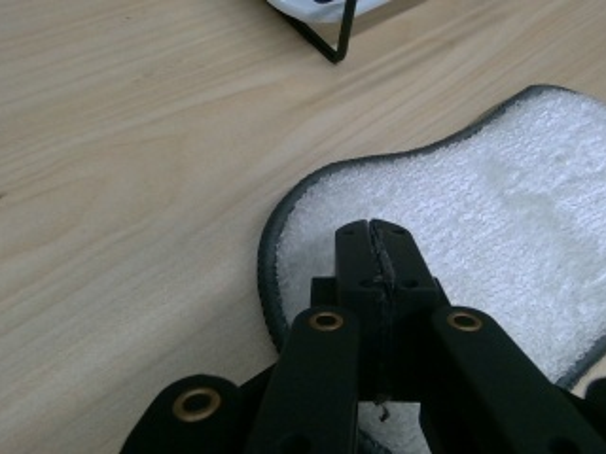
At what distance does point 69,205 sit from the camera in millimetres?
137

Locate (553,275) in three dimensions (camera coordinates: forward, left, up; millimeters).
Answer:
(137, -88, -17)

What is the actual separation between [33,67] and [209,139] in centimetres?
7.2

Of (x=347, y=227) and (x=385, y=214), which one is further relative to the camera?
(x=385, y=214)

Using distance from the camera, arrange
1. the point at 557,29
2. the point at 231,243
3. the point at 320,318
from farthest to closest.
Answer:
the point at 557,29
the point at 231,243
the point at 320,318

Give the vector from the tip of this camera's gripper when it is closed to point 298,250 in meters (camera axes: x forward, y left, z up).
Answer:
(0.016, 0.019, 0.000)

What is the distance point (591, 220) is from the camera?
147mm

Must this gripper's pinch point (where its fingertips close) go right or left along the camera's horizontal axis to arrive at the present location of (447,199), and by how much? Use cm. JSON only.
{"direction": "right", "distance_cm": 3.5}

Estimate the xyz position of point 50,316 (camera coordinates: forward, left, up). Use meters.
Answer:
(0.122, 0.071, -0.026)

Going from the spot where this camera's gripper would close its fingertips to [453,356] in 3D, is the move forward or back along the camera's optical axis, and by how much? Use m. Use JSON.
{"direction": "back", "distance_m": 0.051}

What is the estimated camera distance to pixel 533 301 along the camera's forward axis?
133 millimetres

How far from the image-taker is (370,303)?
3.08 inches

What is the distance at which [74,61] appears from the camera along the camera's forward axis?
0.16 metres

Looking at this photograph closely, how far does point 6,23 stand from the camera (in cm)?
16.9

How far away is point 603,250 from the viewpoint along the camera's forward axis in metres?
0.14

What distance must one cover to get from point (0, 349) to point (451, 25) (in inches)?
8.64

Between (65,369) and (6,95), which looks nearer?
(65,369)

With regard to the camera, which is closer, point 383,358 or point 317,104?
point 383,358

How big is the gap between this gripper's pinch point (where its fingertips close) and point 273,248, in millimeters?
35

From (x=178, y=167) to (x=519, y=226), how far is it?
0.407 ft

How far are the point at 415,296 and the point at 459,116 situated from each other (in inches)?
4.75

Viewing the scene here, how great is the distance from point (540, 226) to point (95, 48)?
0.18 m

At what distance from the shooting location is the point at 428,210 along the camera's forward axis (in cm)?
14.5

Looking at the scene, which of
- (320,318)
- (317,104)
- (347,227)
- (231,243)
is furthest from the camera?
(317,104)

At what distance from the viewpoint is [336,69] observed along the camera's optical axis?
0.18 meters

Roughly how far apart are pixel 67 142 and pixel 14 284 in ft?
0.17

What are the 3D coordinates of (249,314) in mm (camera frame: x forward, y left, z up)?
(126, 16, -27)
